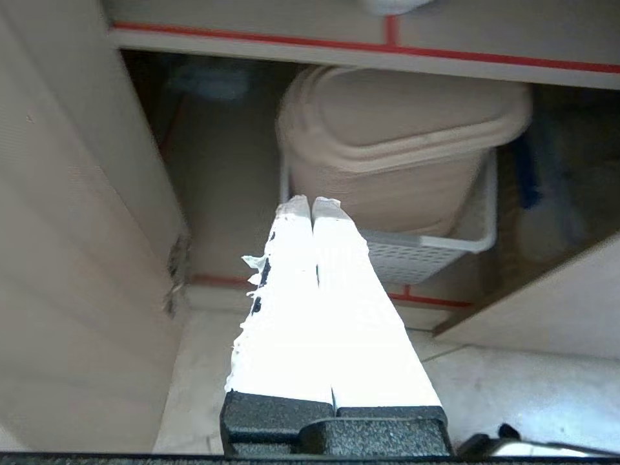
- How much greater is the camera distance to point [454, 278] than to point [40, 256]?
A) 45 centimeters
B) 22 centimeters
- A) 45 centimeters
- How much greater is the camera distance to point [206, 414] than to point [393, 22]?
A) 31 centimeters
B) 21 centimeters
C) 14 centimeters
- A) 31 centimeters
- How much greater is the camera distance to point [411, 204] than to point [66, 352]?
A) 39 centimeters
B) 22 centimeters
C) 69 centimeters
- B) 22 centimeters
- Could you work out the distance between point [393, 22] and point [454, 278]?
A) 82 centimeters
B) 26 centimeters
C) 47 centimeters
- C) 47 centimeters
